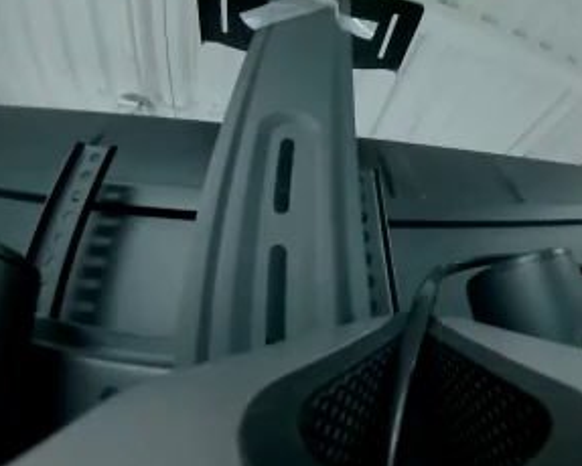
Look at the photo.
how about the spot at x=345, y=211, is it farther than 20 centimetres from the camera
nope
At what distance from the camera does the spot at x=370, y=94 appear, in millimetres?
1656 millimetres
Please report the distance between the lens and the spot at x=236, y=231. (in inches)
5.4 inches
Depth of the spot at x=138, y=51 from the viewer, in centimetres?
148.5 centimetres
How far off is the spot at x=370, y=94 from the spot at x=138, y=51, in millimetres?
1307 millimetres
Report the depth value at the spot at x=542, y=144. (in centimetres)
190.5 centimetres
